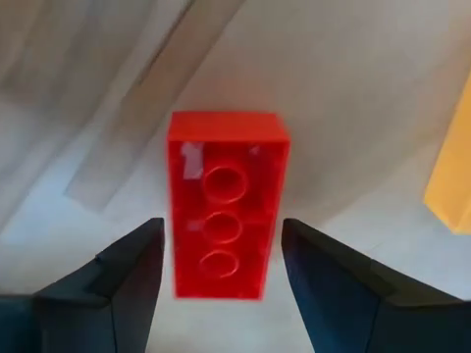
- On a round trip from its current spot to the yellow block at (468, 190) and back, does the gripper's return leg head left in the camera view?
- Yes.
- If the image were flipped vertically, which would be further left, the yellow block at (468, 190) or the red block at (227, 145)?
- The red block.
